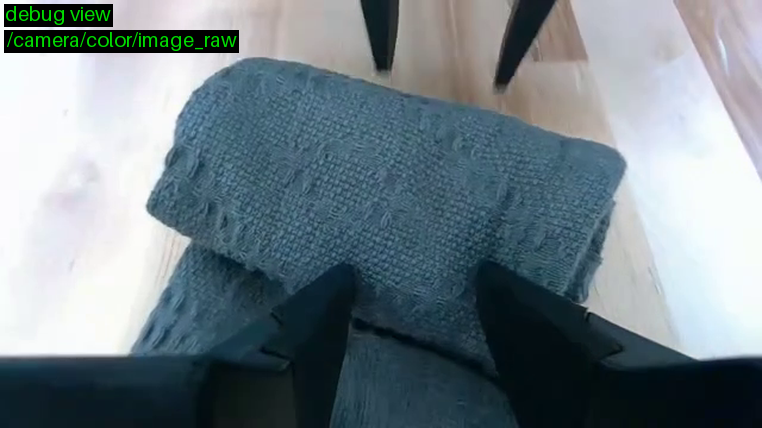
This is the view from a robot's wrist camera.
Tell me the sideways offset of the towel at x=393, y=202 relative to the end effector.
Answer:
Left 0.008m.
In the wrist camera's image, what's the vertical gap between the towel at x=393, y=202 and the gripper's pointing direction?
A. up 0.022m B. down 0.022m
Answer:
A. up 0.022m
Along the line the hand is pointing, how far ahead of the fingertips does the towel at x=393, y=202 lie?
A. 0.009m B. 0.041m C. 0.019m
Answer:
A. 0.009m
